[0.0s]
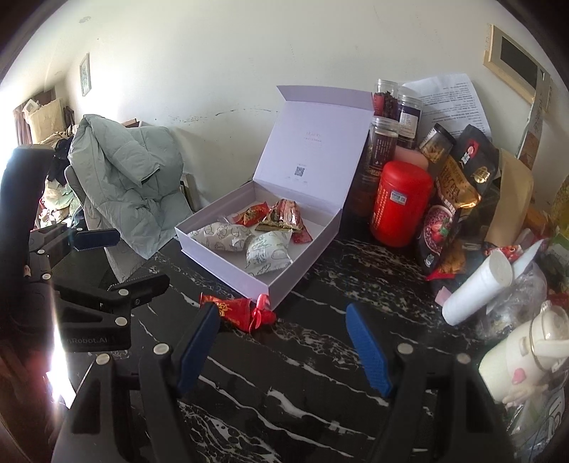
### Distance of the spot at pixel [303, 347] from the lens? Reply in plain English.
Looks like 266mm.

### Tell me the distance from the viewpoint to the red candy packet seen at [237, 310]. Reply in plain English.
That's 292mm.

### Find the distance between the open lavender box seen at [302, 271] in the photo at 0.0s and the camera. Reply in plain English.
Around 347mm.

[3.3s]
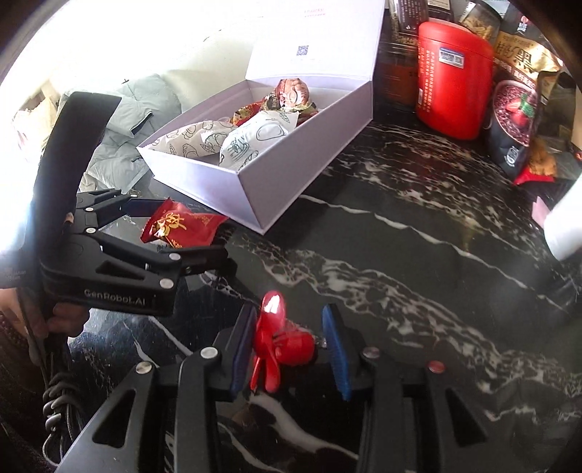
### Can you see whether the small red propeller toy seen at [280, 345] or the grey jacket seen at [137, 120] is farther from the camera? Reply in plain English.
The more distant is the grey jacket.

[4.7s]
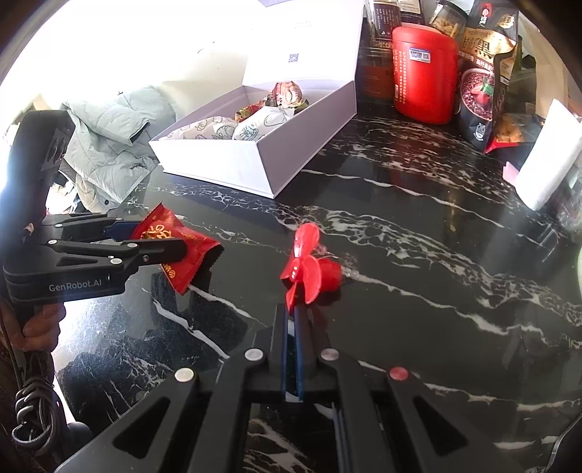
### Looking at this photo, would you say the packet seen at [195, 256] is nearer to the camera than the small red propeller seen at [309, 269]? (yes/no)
No

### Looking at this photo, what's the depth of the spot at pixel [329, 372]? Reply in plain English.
68mm.

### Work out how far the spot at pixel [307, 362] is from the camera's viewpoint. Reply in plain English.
Roughly 72mm.

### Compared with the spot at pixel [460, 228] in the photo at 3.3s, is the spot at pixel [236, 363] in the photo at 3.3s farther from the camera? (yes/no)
No

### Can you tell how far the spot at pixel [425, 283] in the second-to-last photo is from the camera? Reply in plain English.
Depth: 127mm.

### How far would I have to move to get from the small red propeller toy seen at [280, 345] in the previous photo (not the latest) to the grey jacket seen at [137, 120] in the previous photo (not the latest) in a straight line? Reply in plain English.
About 803mm, straight-line.

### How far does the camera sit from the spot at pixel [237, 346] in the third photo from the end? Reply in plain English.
Somewhere near 267mm.

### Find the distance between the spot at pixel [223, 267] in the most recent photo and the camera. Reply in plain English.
169mm from the camera.

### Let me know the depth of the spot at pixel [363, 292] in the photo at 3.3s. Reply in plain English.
About 133mm from the camera.

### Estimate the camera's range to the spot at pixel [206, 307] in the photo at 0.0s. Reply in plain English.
It's roughly 107mm from the lens.

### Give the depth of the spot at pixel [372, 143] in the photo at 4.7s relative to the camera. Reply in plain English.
About 234mm.

